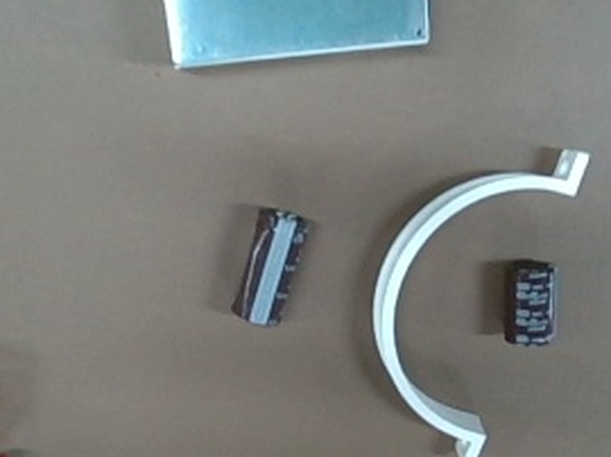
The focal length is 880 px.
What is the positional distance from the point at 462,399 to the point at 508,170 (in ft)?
0.475

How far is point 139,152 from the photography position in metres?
0.490

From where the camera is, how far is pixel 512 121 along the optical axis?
51.5 centimetres

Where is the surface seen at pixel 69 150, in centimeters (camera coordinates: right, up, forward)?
(-12.7, 4.1, 48.5)

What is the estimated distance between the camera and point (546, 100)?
0.515 m

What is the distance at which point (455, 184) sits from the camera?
51.8 centimetres

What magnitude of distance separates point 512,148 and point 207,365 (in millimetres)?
220

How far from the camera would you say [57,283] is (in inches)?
19.59

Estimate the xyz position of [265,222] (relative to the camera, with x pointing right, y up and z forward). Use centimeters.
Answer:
(-2.1, 0.2, 48.6)

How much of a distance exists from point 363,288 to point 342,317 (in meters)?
0.021

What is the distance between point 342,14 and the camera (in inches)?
17.83

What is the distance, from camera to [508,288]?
521 mm

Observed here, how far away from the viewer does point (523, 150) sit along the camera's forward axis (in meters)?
0.519

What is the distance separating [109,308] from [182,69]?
5.51 inches

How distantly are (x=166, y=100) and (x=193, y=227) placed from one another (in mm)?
71

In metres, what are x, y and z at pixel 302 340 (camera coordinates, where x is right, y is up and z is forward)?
(-0.002, -0.068, 0.524)

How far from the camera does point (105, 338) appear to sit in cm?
50.7

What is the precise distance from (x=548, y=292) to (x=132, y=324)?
0.242 metres
